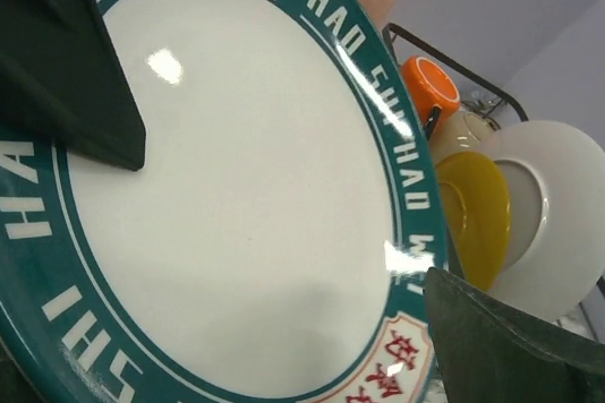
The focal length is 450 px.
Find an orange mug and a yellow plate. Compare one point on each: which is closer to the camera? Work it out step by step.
Orange mug: at (431, 86), depth ≈ 48.8 cm
Yellow plate: at (476, 214), depth ≈ 36.5 cm
Compare the depths: 36.5 < 48.8
Answer: yellow plate
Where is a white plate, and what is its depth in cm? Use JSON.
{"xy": [561, 214], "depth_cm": 34.3}
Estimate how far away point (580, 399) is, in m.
0.06
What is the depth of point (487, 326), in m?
0.09
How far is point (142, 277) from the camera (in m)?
0.11
